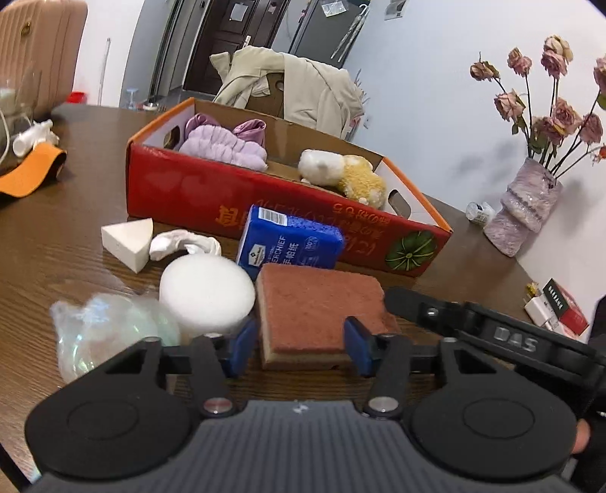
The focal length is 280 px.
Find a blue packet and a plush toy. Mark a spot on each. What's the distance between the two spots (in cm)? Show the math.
Blue packet: pixel (274, 237), depth ≈ 19.8 cm
Plush toy: pixel (350, 173), depth ≈ 39.1 cm
Offset in the image plane ≈ 13.5 cm
Depth offset = 39.1 - 19.8 = 19.3 cm
Total distance = sqrt(offset in the image plane^2 + depth offset^2) = sqrt(13.5^2 + 19.3^2) = 23.6 cm
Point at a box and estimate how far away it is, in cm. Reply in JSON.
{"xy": [205, 195], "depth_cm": 21.9}
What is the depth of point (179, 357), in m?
0.088
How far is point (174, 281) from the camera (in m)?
0.154
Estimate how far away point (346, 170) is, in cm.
39.5
